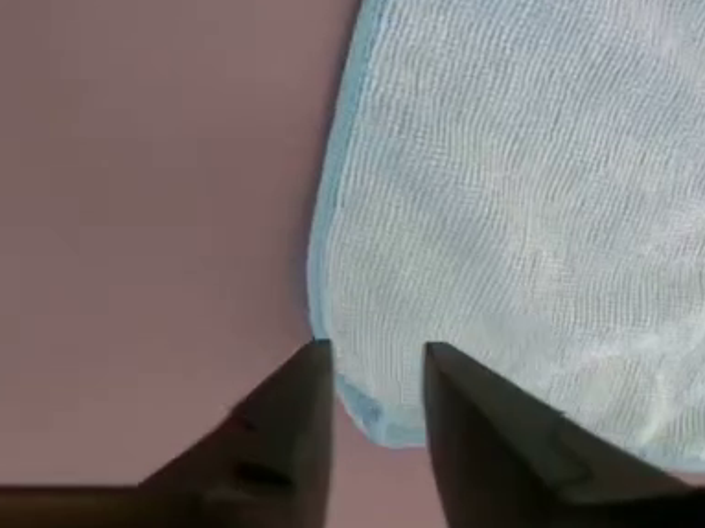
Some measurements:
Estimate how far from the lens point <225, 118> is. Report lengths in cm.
16.5 centimetres
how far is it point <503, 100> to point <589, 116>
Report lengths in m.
0.033 metres
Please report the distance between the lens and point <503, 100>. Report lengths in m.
0.187 metres
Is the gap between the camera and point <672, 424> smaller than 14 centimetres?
no
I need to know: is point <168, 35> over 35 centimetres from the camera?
no
